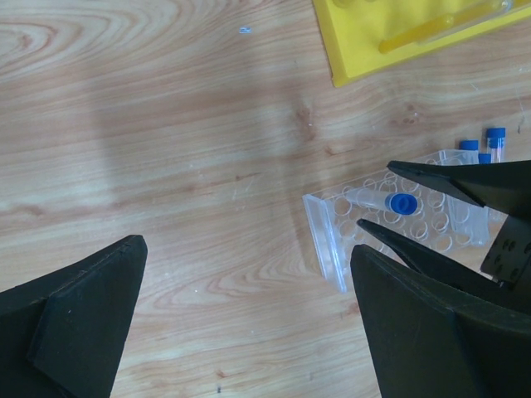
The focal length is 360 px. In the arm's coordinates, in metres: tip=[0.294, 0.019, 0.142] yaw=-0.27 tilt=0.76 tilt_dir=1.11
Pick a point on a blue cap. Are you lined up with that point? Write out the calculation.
Blue cap: at (401, 202)
Spot straight below the gripper: (219, 204)
Offset right in the picture ≈ 0.102 m
Offset up in the picture ≈ 0.012 m
Picture right, in the arm's axes = (cos(yaw), sin(yaw)) = (cos(-0.27), sin(-0.27)) = (0.964, -0.267)
Picture up, in the arm's axes = (-sin(yaw), cos(yaw)) = (0.267, 0.964)
Move = offset right × picture right + offset up × picture up = 0.102 × (0.964, -0.267) + 0.012 × (0.267, 0.964) = (0.102, -0.016) m
Target = tip + move = (0.294, 0.019) + (0.102, -0.016) = (0.396, 0.003) m
Length of the move = √(0.102² + (-0.016)²) = 0.103 m
Lined up (within 0.02 m)? 0.103 ≥ 0.02, so no
